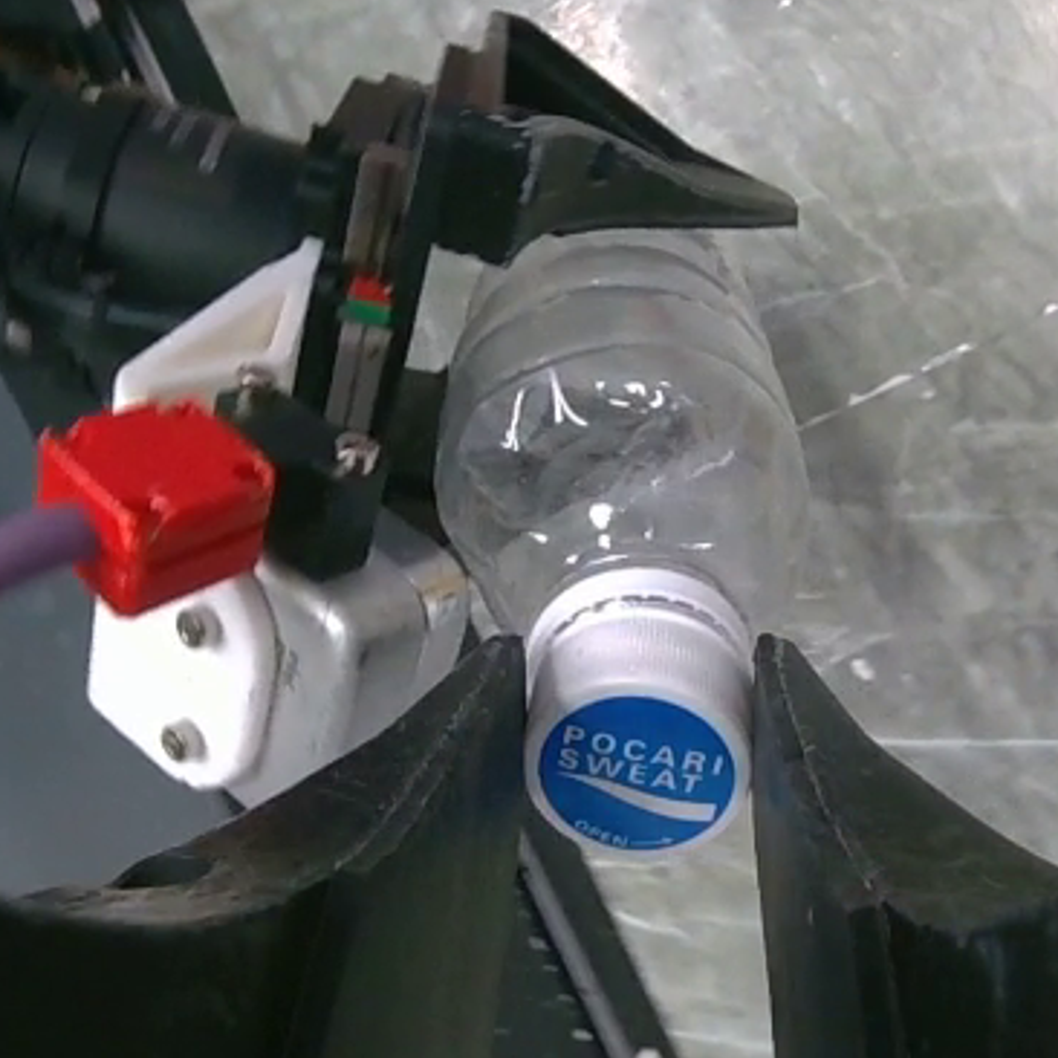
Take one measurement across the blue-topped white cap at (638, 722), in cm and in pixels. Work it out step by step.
Physical span ≈ 3.5 cm
Endpoints: (638, 570), (638, 857)
Span in the image = 857 − 570 = 287 px
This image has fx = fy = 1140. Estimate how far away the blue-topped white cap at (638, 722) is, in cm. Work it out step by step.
Depth = focal length × physical span / span in the image = 1140 × 3.5 / 287 = 13.9 cm
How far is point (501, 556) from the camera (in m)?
0.18
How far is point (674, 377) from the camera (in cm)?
18.4
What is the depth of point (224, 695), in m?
0.15
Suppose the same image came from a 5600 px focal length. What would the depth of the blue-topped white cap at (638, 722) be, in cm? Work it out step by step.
Depth = focal length × physical span / span in the image = 5600 × 3.5 / 287 = 68.3 cm
